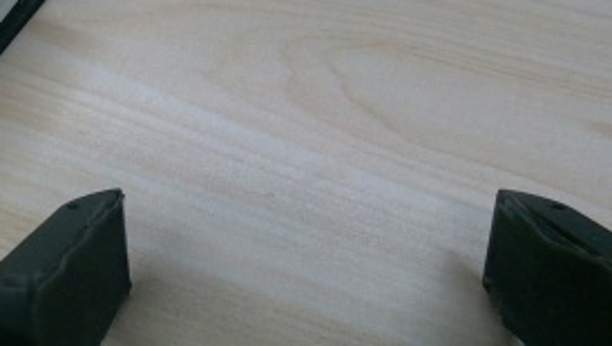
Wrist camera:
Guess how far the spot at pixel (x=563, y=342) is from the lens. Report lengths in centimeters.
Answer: 7.3 cm
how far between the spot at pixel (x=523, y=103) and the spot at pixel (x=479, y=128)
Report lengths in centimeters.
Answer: 1.5 cm
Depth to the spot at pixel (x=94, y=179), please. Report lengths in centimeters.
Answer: 11.2 cm
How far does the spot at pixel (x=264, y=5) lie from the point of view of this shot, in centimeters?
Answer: 14.5 cm
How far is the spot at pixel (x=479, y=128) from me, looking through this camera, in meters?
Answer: 0.127 m
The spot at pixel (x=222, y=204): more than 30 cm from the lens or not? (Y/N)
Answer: N
